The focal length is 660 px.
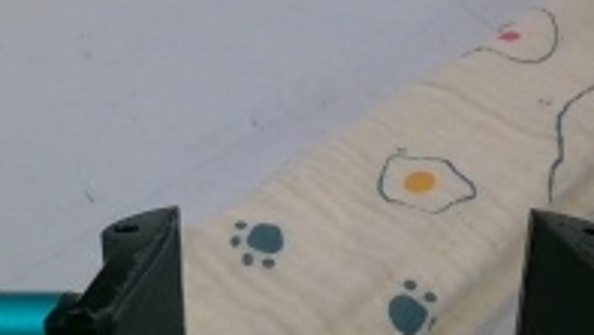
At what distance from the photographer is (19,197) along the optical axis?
0.20 metres

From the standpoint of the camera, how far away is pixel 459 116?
0.22 m

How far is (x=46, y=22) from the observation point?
0.27m

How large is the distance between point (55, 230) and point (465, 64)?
0.15 meters

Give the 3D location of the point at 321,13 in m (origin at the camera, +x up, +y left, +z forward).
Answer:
(0.067, -0.010, 0.293)

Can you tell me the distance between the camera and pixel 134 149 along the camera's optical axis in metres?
0.23

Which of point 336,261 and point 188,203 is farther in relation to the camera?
point 188,203

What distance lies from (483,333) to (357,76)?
0.12m

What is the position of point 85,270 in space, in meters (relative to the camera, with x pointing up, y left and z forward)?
(-0.030, 0.062, 0.190)

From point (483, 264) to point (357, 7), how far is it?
15.8 cm

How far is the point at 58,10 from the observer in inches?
10.73

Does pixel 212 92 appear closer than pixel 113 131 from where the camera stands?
No

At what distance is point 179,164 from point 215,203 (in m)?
0.02

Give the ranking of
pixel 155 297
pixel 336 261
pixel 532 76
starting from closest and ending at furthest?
pixel 155 297 → pixel 336 261 → pixel 532 76

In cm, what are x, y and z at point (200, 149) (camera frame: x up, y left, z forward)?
(0.6, 3.4, 22.9)

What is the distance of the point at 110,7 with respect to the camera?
10.94 inches

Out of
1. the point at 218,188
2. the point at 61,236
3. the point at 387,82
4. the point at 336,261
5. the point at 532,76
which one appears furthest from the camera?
the point at 387,82

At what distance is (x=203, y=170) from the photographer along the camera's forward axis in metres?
0.22

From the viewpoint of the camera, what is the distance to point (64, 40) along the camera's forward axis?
0.26 meters

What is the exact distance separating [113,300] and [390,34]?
0.24m

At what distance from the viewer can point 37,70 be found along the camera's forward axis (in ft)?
0.81

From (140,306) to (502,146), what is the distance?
0.16 m
